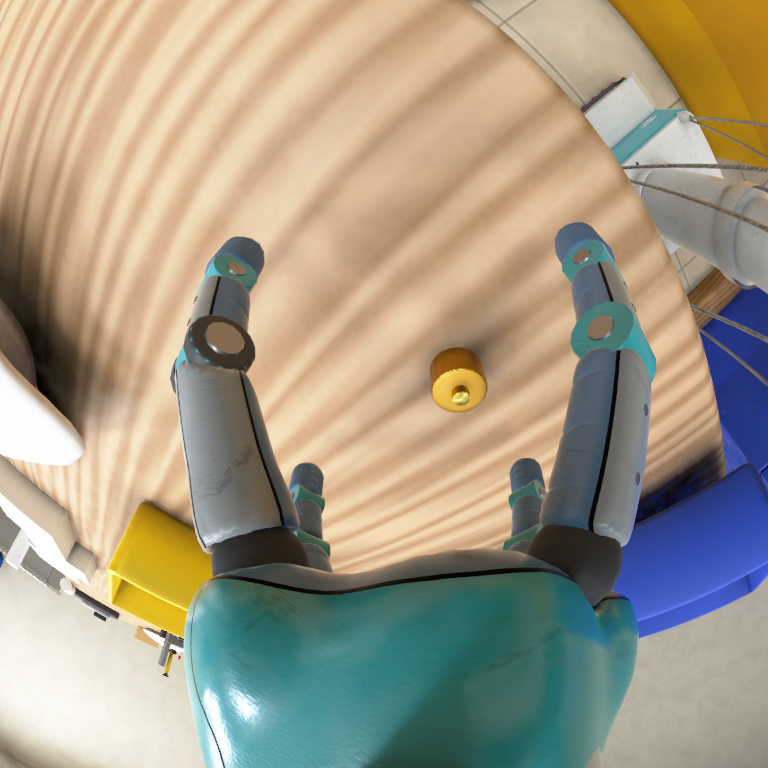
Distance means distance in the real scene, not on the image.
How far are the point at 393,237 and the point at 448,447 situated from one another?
12.6 centimetres

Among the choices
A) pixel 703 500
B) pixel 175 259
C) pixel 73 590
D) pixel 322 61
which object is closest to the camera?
pixel 322 61

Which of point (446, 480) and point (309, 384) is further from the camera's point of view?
point (446, 480)

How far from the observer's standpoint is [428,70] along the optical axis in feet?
0.288

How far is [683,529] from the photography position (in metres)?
0.168

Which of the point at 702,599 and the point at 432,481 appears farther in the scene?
the point at 702,599

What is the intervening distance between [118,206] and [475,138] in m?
0.167

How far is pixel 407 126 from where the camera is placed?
10.3 cm

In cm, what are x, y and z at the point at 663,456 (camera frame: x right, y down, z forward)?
(21.9, 5.7, 20.2)

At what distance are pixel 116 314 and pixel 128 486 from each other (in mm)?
217

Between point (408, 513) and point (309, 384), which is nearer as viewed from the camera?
point (309, 384)

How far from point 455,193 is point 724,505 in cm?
27.2

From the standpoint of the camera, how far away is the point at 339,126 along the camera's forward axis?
4.08 inches

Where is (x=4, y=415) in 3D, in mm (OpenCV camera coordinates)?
(-221, 18, 111)

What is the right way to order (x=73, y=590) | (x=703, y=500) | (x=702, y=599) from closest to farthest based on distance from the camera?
(x=703, y=500), (x=702, y=599), (x=73, y=590)

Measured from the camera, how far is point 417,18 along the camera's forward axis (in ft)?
0.242

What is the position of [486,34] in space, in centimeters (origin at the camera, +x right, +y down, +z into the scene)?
(3.8, -12.9, 7.5)

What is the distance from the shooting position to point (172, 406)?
197 mm

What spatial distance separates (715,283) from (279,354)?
131.4 cm

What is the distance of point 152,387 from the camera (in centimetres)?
18.9

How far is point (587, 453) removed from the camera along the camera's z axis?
0.045 metres

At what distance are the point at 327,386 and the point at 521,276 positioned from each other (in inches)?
4.33

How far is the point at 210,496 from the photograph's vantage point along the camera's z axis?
0.147 feet
